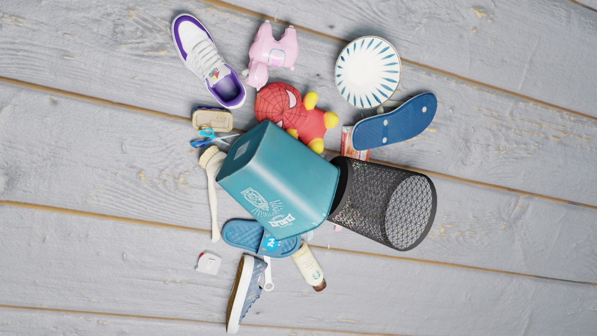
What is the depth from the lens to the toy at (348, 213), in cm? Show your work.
Opposite edges: (353, 202), (334, 229)
Actual size parallel to the image plane ~ 9.4 cm
Apparent size = sqrt((353 - 334)**2 + (229 - 202)**2) = 33 px
Focal length ~ 430 px
Depth = focal length * actual size / apparent size = 430 * 9.4 / 33 = 122.5 cm
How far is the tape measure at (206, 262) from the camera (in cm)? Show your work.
Opposite edges: (212, 251), (205, 273)
Actual size parallel to the image plane ~ 6.3 cm
Apparent size = sqrt((212 - 205)**2 + (273 - 251)**2) = 23 px
Depth = focal length * actual size / apparent size = 430 * 6.3 / 23 = 117.8 cm
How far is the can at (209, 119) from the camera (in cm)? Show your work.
Opposite edges: (191, 117), (233, 121)
Actual size parallel to the image plane ~ 10.2 cm
Apparent size = sqrt((233 - 191)**2 + (121 - 117)**2) = 42 px
Depth = focal length * actual size / apparent size = 430 * 10.2 / 42 = 104.4 cm
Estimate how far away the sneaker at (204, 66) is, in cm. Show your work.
Opposite edges: (175, 16), (236, 108)
Actual size parallel to the image plane ~ 24.9 cm
Apparent size = sqrt((236 - 175)**2 + (108 - 16)**2) = 110 px
Depth = focal length * actual size / apparent size = 430 * 24.9 / 110 = 97.3 cm
